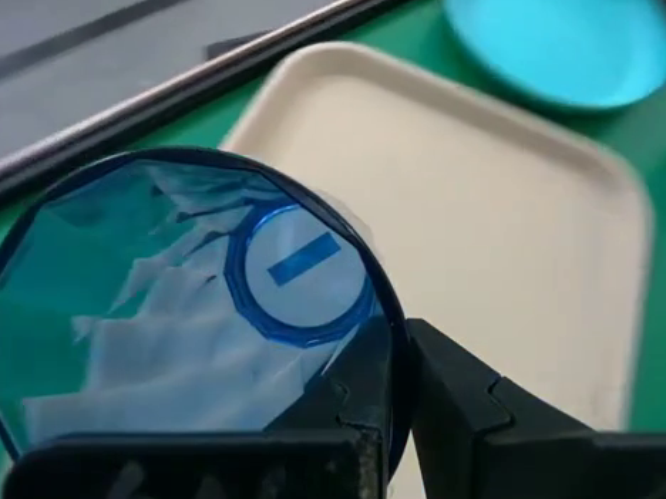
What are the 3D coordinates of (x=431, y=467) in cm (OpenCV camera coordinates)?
(1.7, 3.8, 7.8)

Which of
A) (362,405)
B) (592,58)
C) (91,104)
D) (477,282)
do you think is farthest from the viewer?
(91,104)

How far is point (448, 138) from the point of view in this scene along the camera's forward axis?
432mm

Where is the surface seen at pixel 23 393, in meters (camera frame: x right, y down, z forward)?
(-0.078, 0.037, 0.120)

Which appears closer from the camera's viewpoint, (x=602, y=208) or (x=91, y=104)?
(x=602, y=208)

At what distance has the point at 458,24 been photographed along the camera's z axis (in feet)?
1.583

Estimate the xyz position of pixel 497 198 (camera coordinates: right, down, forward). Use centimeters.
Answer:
(14.9, -4.6, 40.9)

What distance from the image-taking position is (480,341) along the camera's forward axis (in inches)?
13.67

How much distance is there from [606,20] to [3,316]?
2.109ft

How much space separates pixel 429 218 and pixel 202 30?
1.550 m

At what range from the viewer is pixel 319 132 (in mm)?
418

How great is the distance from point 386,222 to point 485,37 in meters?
0.271

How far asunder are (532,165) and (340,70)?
0.667ft

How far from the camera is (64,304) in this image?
12.5cm

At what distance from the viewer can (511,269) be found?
1.243ft

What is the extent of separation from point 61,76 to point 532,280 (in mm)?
1615

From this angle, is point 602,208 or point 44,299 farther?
point 602,208

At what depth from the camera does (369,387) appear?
2.74 inches

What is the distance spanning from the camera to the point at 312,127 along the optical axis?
420 millimetres

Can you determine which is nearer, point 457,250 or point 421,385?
point 421,385

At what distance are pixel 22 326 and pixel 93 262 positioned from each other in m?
0.023

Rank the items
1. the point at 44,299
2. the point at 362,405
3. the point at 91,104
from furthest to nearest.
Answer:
the point at 91,104, the point at 44,299, the point at 362,405

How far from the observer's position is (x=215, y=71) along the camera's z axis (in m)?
0.424
